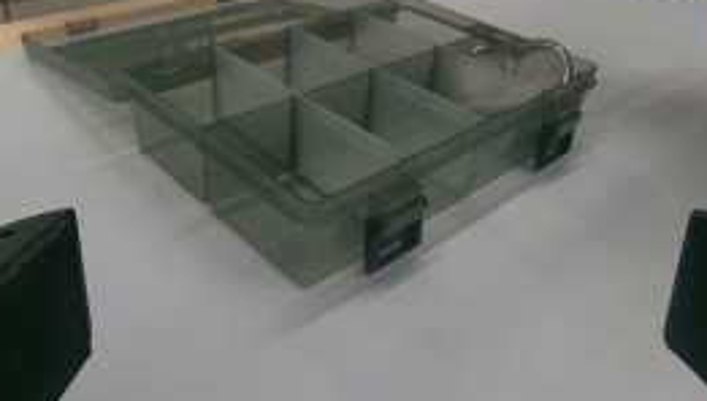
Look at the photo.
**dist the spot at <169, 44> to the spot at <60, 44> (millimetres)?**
~68 mm

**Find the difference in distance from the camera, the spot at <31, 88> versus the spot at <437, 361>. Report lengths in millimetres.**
Estimated 125 mm.

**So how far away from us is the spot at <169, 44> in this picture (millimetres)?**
Close to 381 mm.

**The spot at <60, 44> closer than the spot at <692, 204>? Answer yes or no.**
No

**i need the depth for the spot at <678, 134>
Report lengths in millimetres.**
The spot at <678, 134> sits about 345 mm away.

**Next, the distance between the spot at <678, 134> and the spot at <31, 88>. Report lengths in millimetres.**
My estimate is 367 mm.

